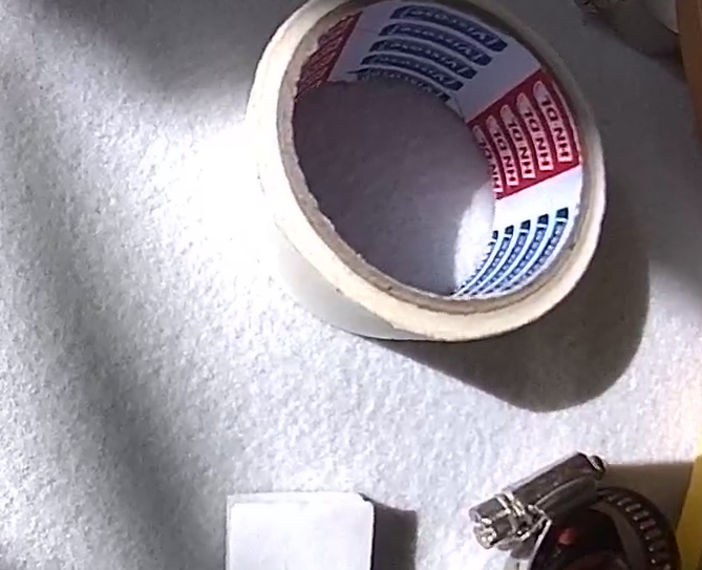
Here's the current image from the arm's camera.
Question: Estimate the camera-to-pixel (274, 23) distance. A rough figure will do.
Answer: about 14 centimeters

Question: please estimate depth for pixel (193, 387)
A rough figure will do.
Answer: about 12 centimeters

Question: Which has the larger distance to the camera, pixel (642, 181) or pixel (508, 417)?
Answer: pixel (642, 181)

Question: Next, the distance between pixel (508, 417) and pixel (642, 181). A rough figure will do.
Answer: about 8 centimeters

